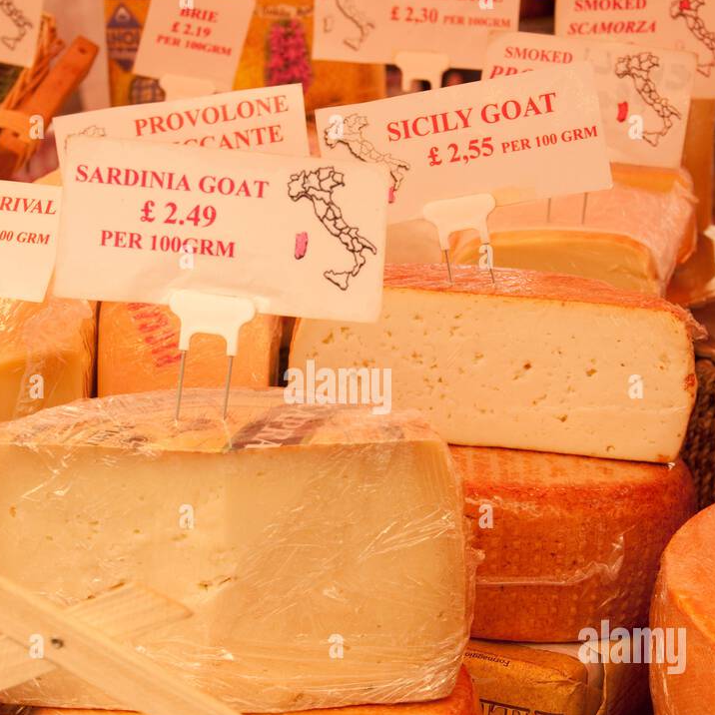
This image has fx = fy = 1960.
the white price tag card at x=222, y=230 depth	74.7 centimetres
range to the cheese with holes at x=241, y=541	72.4 centimetres
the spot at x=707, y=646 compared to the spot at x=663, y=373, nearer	the spot at x=707, y=646
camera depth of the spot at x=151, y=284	75.4 centimetres
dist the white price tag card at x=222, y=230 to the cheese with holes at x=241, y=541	12.0 centimetres
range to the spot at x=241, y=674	73.5 centimetres
